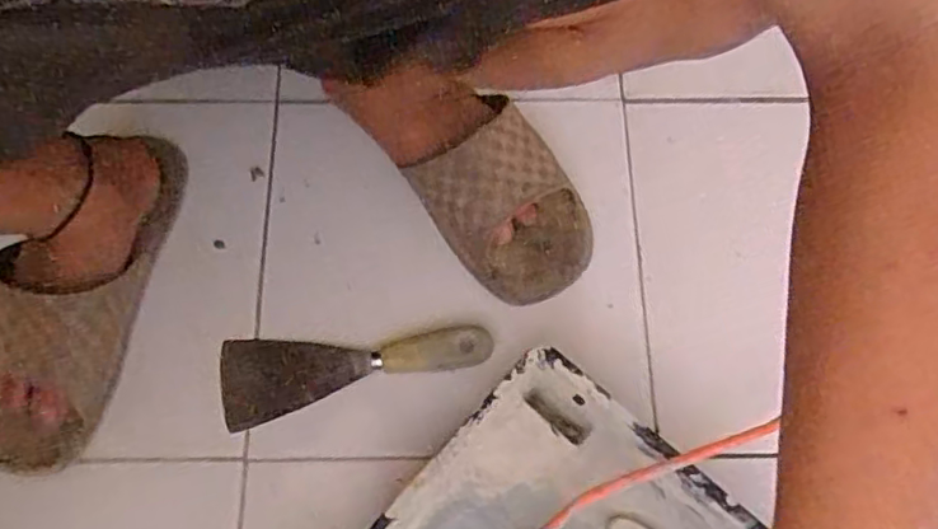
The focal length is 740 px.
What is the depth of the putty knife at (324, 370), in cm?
56.3
